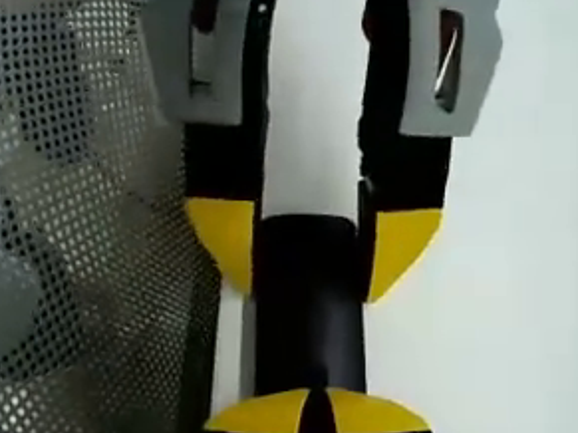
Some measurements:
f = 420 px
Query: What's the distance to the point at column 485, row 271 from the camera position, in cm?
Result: 16.5 cm
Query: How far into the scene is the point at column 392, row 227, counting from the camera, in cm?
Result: 12.4 cm
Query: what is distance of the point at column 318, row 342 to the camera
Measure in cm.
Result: 13.2 cm
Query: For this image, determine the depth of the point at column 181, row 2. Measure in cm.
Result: 8.5 cm
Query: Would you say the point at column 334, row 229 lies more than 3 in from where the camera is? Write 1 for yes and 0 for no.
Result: 1
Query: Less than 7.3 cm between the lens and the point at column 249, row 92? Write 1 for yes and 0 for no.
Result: 0
